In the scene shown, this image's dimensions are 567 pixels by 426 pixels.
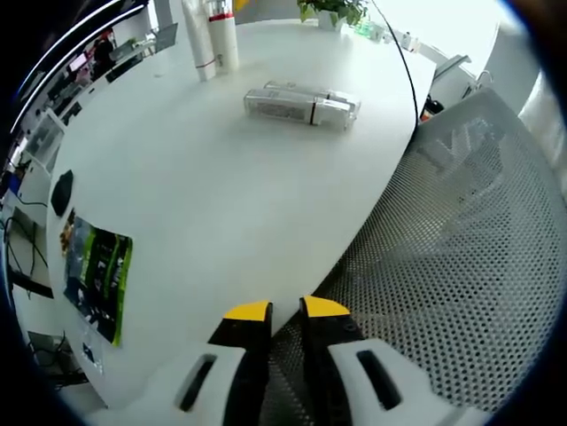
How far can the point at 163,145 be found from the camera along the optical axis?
188 millimetres

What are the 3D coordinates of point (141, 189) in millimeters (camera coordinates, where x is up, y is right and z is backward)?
(26, -162, -160)

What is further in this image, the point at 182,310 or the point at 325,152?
the point at 325,152

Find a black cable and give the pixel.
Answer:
[405, 65]

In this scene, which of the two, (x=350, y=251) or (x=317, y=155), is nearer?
(x=350, y=251)

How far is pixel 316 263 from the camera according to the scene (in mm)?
139

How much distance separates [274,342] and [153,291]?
0.108 m

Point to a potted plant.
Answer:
[333,9]

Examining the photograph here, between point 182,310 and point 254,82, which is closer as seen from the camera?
point 182,310

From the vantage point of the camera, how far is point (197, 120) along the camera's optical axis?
0.677 feet

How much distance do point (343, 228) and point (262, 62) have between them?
0.374 meters

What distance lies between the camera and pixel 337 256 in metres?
0.141

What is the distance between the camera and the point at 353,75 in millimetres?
289

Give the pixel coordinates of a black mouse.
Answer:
[62,192]

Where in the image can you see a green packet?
[100, 266]

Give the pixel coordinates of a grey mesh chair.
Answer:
[461, 240]

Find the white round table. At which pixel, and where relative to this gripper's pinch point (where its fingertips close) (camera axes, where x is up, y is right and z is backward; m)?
(204,203), offset (0.059, -0.071, -0.031)

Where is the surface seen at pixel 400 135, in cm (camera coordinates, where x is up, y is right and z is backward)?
(10.9, 15.8, -21.1)

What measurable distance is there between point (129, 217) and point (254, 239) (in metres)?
0.141

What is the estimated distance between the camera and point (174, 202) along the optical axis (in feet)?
0.508

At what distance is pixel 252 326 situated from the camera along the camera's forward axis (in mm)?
78

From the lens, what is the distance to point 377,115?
0.225m

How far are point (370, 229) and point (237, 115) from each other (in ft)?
0.661
